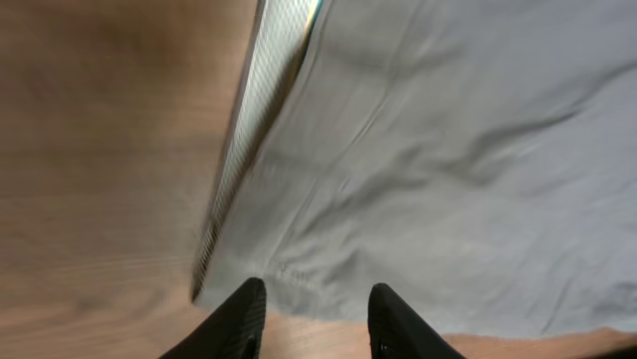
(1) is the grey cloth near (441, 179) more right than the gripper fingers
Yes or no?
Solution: Yes
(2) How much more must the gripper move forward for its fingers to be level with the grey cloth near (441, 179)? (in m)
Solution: 0.100m.
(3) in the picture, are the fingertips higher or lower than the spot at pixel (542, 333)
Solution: Higher.
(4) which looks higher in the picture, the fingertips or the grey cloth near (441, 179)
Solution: The grey cloth near (441, 179).
